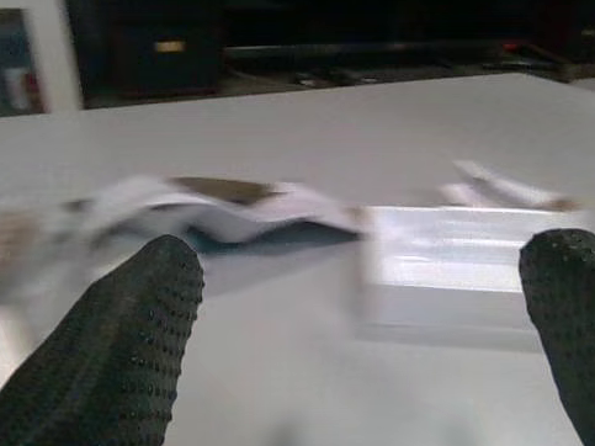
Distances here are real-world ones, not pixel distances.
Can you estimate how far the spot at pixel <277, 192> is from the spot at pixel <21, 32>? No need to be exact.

86 centimetres

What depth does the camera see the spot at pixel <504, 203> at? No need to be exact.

43 centimetres

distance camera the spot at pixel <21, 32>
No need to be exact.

101 centimetres

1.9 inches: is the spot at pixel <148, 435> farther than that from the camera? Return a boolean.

true

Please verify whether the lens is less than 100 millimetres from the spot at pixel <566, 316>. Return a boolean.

true

